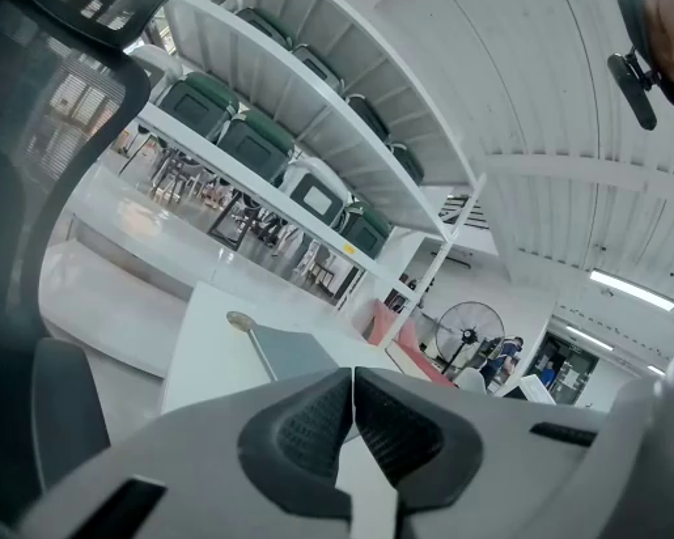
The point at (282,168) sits 81 cm from the camera.
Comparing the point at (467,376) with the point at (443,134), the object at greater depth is the point at (467,376).
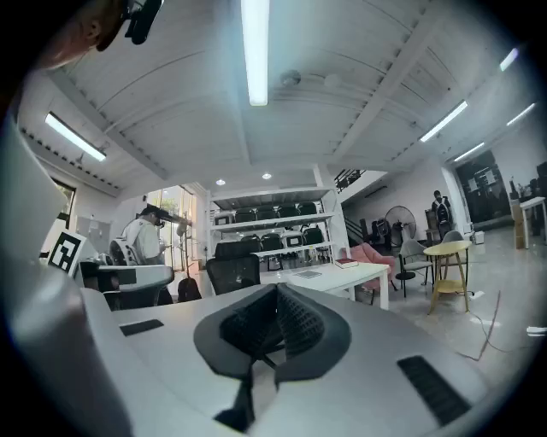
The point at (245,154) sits 235 cm from the camera.
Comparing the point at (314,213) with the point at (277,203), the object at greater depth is the point at (277,203).
